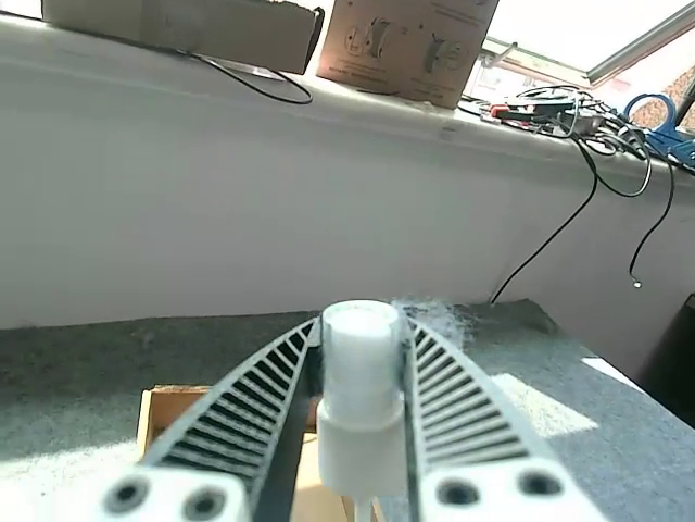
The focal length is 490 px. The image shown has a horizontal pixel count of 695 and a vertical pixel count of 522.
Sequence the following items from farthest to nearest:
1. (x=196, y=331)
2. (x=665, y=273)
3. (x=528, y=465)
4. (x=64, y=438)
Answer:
1. (x=665, y=273)
2. (x=196, y=331)
3. (x=64, y=438)
4. (x=528, y=465)

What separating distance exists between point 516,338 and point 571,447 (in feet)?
0.64

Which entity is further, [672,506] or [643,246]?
[643,246]

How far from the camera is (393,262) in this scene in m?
0.61

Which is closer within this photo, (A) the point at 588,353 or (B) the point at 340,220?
(B) the point at 340,220

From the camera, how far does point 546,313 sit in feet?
2.58

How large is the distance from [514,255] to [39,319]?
58.9 centimetres

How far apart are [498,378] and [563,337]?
203 mm

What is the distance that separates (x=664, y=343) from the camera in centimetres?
110.8

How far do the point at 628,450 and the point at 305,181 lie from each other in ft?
1.47

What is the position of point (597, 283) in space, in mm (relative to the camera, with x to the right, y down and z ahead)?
(432, 40, 848)

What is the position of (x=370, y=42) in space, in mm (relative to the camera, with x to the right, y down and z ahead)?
(22, -205, 466)

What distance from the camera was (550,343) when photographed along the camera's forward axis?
2.301 ft

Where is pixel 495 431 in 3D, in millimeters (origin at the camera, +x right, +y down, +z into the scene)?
(27, 31, 90)

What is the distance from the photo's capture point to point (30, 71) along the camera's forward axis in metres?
0.34

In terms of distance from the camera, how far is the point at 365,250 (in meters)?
0.58

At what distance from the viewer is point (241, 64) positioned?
375 millimetres

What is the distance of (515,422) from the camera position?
0.09 metres

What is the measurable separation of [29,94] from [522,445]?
0.40m

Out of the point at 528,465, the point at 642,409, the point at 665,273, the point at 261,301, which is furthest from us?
the point at 665,273

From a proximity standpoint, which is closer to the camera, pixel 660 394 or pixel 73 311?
pixel 73 311

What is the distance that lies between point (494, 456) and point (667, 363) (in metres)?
1.30

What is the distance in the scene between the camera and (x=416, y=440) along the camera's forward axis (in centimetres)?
9.1
